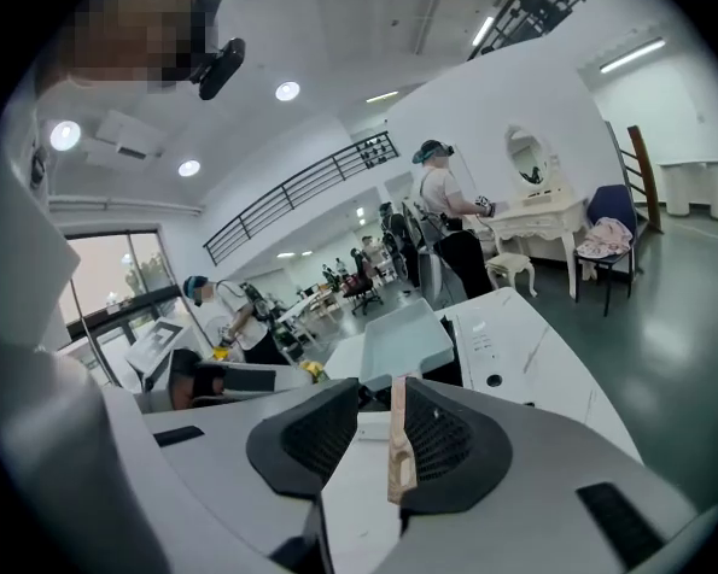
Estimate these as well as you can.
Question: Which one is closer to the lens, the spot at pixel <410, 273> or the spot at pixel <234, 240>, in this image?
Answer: The spot at pixel <410, 273> is the nearer one.

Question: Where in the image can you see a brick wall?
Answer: This photo doesn't show any brick wall.

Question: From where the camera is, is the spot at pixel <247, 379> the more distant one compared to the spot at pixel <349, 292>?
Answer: nope

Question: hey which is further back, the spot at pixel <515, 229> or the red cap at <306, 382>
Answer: I can't spot any red cap.

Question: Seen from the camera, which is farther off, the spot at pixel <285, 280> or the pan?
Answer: The spot at pixel <285, 280> is the more distant one.

